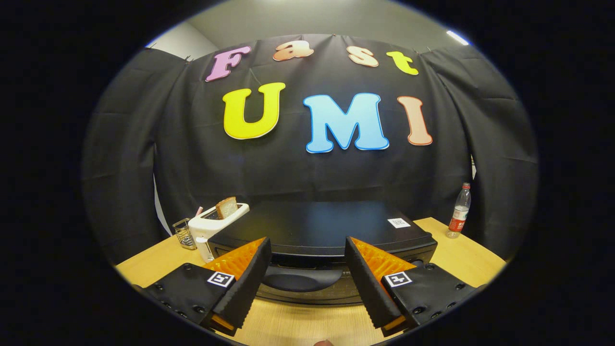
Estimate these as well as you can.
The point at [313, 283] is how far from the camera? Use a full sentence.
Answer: From the viewpoint of this photo, the point at [313, 283] is 4.7 in away.
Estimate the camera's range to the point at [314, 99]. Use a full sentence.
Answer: The z-distance from the camera to the point at [314, 99] is 24.1 in.
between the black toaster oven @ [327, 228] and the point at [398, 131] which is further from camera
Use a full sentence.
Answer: Between the black toaster oven @ [327, 228] and the point at [398, 131], the greater distance from the camera belongs to the point at [398, 131].
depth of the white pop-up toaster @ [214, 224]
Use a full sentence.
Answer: The white pop-up toaster @ [214, 224] lies at roughly 11.3 in from the camera.
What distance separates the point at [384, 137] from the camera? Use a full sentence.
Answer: Looking through the camera, the point at [384, 137] is about 24.0 in away.
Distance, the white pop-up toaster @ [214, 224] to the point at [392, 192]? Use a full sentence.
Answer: In the real scene, the white pop-up toaster @ [214, 224] and the point at [392, 192] are separated by 26.0 in, point to point.
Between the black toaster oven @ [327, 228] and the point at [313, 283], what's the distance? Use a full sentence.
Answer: Measured in 3D, the distance from the black toaster oven @ [327, 228] to the point at [313, 283] is 4.3 in.
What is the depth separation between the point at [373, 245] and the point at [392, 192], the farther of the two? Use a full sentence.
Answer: The depth of the point at [392, 192] exceeds that of the point at [373, 245] by 18.1 in.
